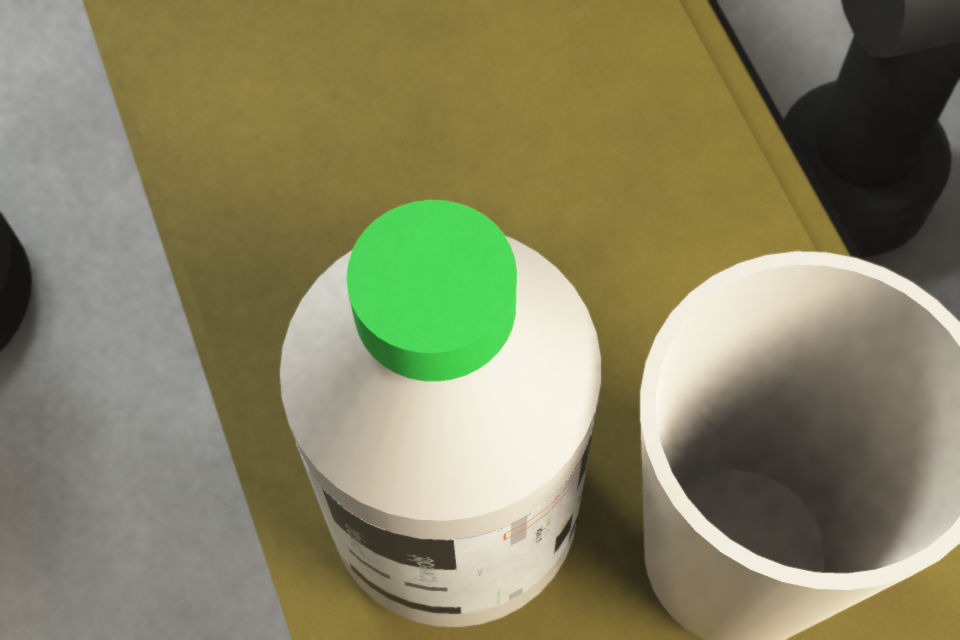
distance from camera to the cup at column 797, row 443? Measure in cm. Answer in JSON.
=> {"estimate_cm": 35}
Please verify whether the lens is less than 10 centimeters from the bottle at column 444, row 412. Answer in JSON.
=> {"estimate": false}
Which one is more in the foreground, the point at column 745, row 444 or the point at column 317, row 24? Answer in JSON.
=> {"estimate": "point at column 745, row 444"}
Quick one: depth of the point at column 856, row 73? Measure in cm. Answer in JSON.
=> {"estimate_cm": 51}
